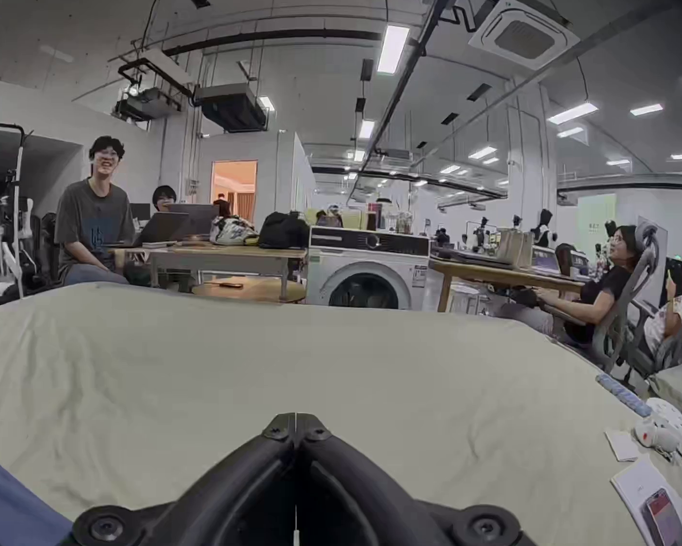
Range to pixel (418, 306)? 1.3 metres.
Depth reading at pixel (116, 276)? 1.0 metres.
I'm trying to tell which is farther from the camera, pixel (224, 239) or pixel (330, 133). Looks like pixel (330, 133).
